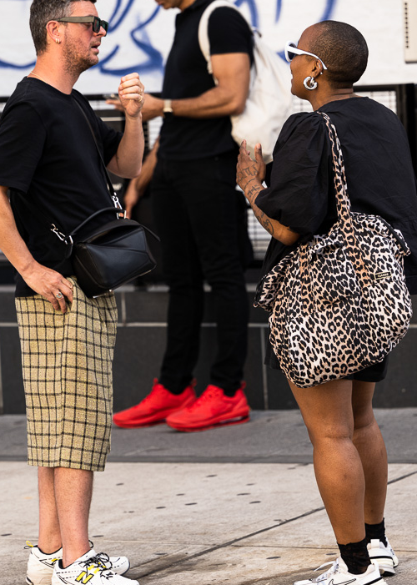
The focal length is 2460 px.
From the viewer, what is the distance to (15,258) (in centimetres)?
748

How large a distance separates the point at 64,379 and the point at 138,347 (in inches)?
218

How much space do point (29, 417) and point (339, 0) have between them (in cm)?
726

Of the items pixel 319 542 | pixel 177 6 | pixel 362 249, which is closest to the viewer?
pixel 362 249

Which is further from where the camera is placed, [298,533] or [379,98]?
[379,98]

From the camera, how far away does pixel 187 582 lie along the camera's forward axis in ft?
25.7

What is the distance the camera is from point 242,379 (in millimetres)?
12247

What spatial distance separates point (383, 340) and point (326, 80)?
804 millimetres

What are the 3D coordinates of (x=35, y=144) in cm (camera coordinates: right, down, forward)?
(-52, -45, 745)

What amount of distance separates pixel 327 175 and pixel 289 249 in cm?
33

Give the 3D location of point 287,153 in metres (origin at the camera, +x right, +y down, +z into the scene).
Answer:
(0.22, -0.39, 6.93)

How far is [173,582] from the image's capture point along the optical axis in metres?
7.85

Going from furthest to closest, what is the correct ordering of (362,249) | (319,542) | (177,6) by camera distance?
(177,6)
(319,542)
(362,249)

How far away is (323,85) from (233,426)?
16.8ft

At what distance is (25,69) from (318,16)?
81.8 inches

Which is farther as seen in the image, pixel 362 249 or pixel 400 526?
pixel 400 526

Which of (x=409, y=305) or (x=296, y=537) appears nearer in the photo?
(x=409, y=305)

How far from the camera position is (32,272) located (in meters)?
7.49

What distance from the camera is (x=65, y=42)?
767 centimetres

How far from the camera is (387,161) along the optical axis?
7123 millimetres

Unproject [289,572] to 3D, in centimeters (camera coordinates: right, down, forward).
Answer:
(26, 89, 788)

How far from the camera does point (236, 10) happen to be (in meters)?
11.8

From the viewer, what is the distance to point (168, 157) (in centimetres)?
1204
